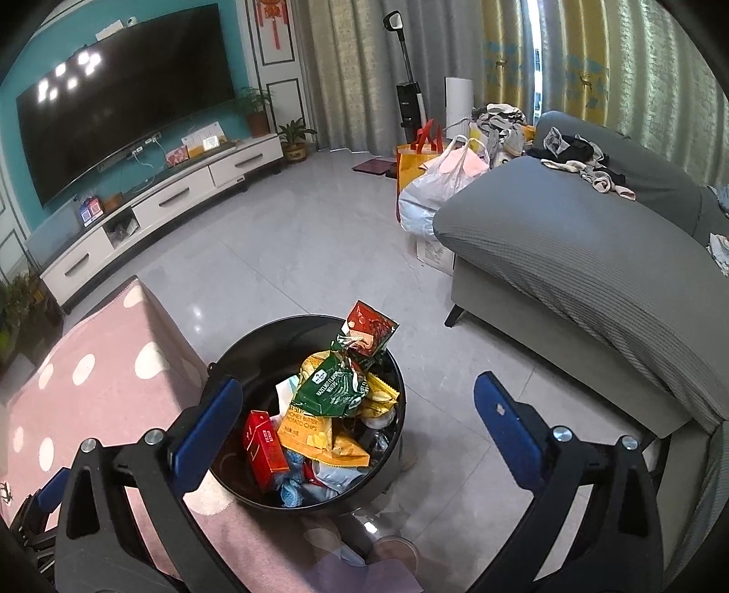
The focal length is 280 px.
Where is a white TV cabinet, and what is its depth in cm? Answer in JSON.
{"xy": [173, 201], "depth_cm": 148.3}
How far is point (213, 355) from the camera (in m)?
0.823
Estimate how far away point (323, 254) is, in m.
1.155
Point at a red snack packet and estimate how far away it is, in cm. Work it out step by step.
Pixel: (368, 330)
Endpoints: (354, 351), (378, 312)
Size in pixels = sqrt((378 - 354)^2 + (351 - 312)^2) = 46 px
True size: about 4.4 cm
Depth = focal length * true size / size in pixels = 280 * 4.4 / 46 = 26.8 cm
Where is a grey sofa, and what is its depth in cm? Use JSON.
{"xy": [592, 256], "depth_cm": 38.1}
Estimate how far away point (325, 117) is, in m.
2.173
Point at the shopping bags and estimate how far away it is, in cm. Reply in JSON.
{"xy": [438, 183], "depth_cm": 77.5}
